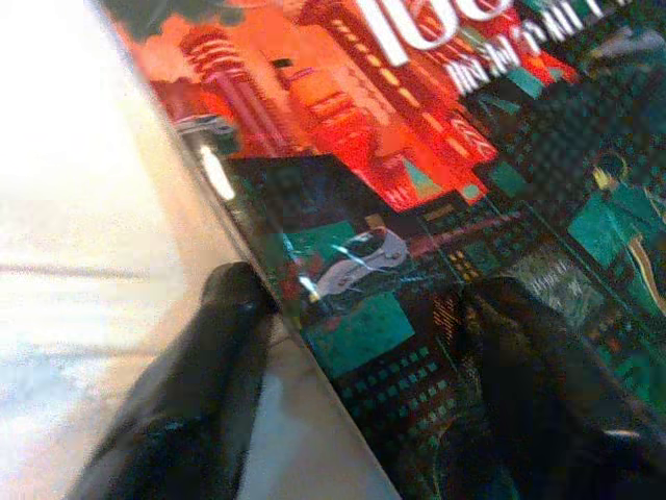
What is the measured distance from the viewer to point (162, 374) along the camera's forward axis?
2.50 inches

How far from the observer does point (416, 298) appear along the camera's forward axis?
93 millimetres

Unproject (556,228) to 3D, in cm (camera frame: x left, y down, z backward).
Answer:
(-5.7, -0.6, -10.9)

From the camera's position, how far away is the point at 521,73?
11.2 cm

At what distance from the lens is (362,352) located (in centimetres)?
8.6

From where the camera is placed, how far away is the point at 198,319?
0.072 m

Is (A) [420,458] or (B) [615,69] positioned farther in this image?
(B) [615,69]

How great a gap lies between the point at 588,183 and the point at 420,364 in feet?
0.229

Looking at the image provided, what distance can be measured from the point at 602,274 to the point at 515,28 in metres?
0.069

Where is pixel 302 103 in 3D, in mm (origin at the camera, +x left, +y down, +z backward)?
(7, -32, -92)

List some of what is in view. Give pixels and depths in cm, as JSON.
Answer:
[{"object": "cover", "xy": [415, 124], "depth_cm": 10.1}]

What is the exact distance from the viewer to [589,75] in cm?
11.7

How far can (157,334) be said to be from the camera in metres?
0.095

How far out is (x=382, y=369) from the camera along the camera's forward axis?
0.285 feet

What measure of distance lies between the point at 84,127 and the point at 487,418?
11.2cm

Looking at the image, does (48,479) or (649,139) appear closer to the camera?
(48,479)

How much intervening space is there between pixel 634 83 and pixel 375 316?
0.343 ft

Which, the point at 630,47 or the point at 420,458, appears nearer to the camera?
the point at 420,458
